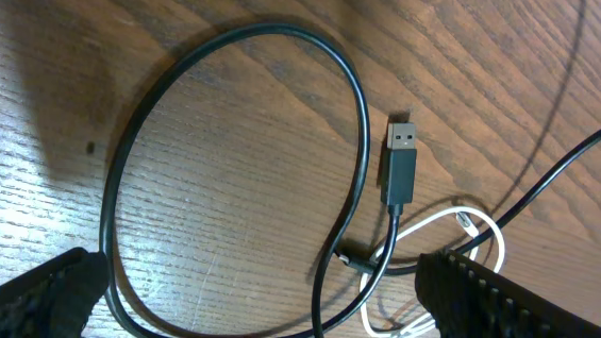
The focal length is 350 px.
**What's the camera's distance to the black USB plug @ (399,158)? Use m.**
0.164 metres.

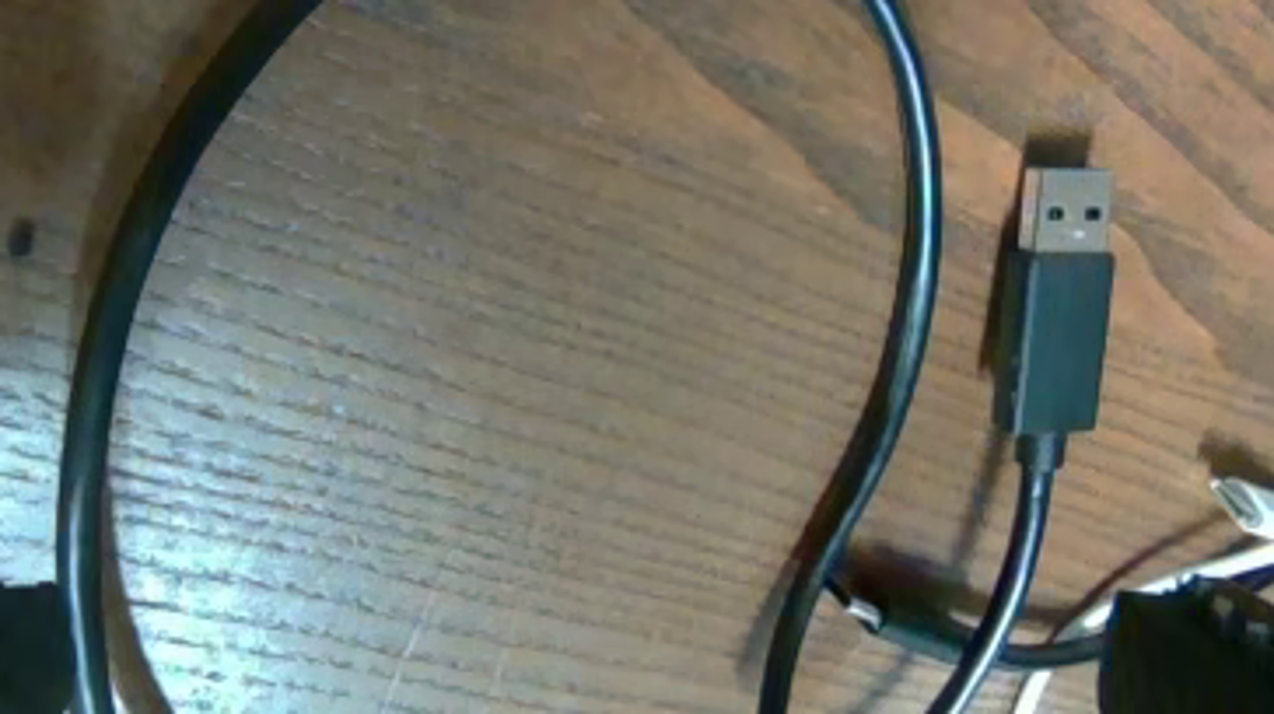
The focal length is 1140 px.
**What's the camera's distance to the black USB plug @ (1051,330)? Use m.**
0.168 metres.

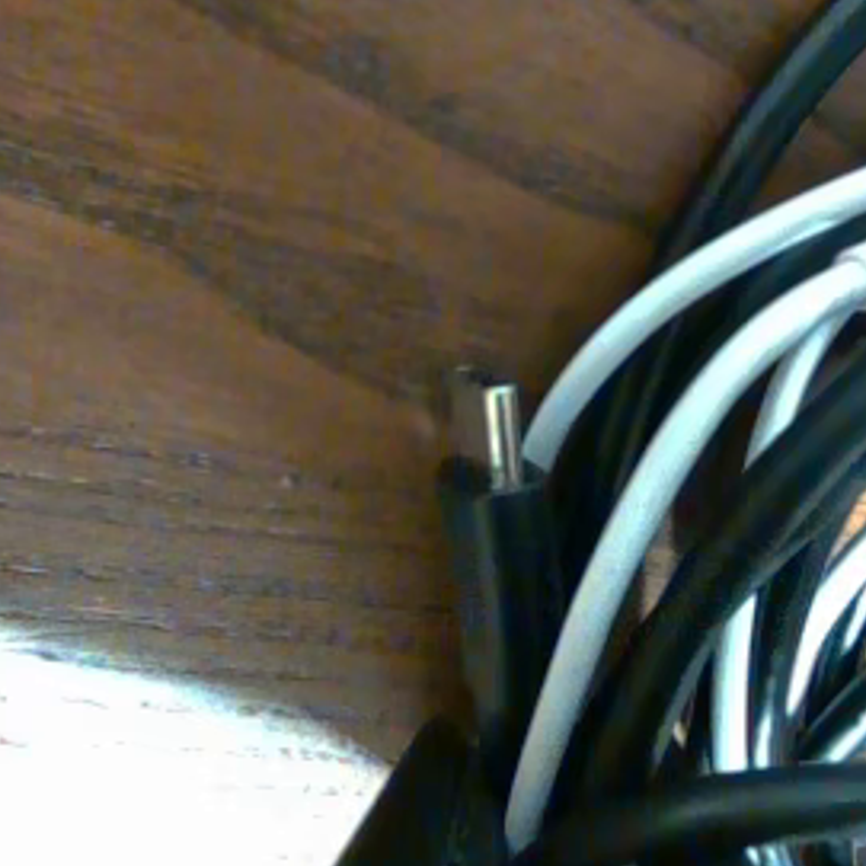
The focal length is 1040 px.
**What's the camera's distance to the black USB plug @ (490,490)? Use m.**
0.075 metres.

